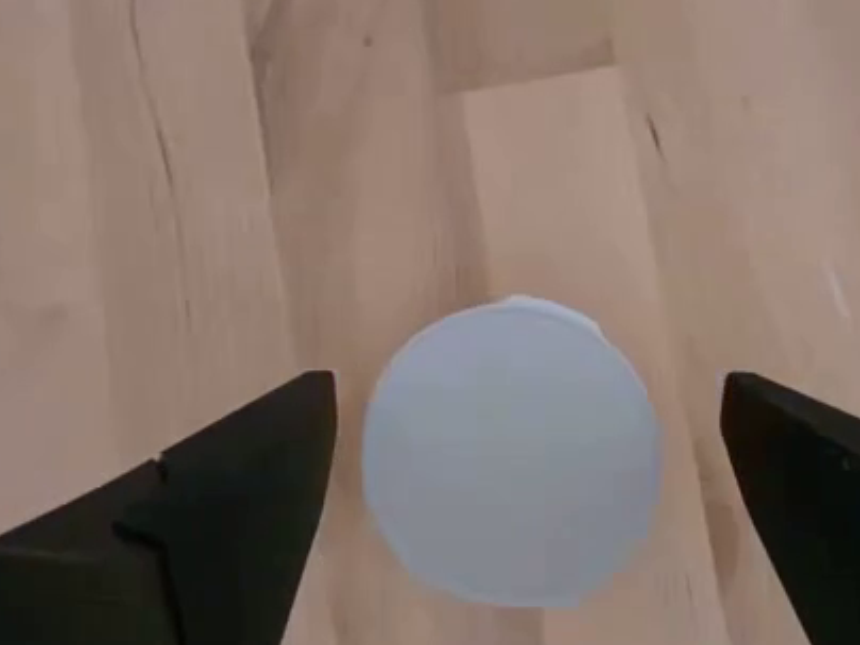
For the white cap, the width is 43 millimeters.
